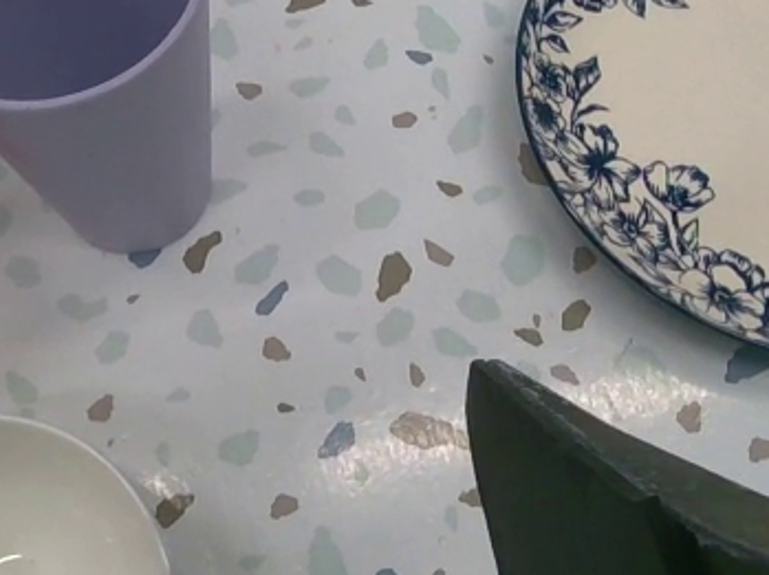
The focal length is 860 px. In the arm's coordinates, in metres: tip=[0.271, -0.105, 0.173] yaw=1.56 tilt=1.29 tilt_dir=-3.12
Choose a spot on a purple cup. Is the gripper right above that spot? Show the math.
Purple cup: at (65, 36)
Going straight down, the gripper lands at: (276, 515)
Gap right in the image ~ -0.069 m
Gap up in the image ~ 0.150 m
Image right, in the arm's axes = (cos(yaw), sin(yaw)) = (cos(1.56), sin(1.56)) = (0.011, 1.000)
Image up, in the arm's axes = (-sin(yaw), cos(yaw)) = (-1.000, 0.011)
Move = gap right * image right + gap up * image up = -0.069 * (0.011, 1.000) + 0.150 * (-1.000, 0.011) = (-0.151, -0.067) m
Target = tip + move = (0.271, -0.105) + (-0.151, -0.067) = (0.120, -0.172) m
Length of the move = sqrt((-0.151)**2 + (-0.067)**2) = 0.165 m
Lined up (within 0.02 m)? 0.165 >= 0.02, so no
